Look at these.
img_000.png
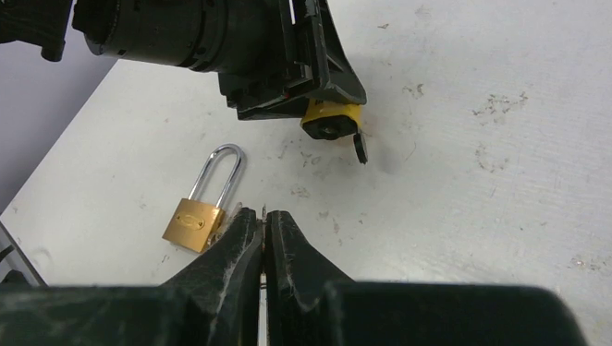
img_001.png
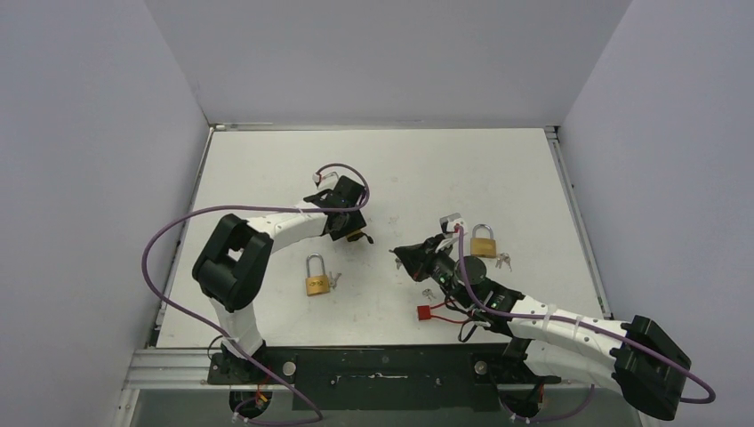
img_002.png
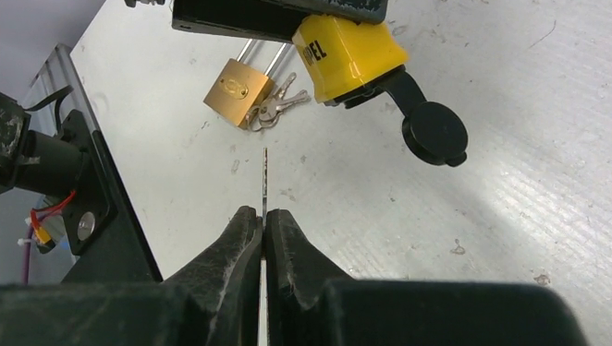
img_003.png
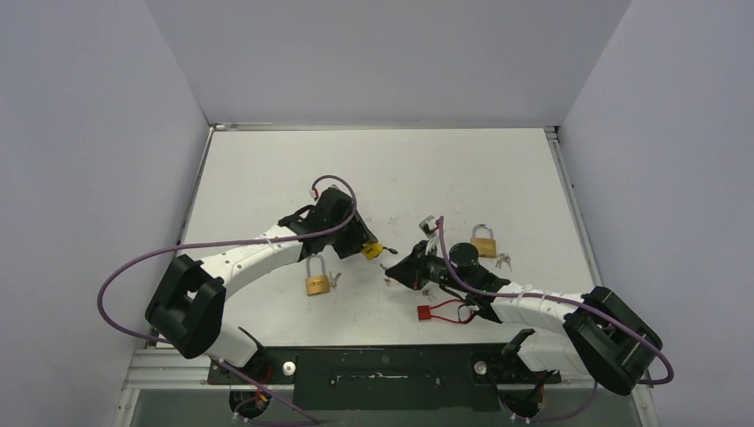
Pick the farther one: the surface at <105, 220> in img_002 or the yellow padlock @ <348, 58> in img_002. That's the surface at <105, 220> in img_002.
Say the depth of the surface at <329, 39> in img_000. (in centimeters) Close to 30.2 cm.
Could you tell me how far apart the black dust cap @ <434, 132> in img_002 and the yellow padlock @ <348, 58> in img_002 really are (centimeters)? Close to 4.0 cm.
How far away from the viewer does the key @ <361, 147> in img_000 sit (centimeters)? It's roughly 33.0 cm from the lens.
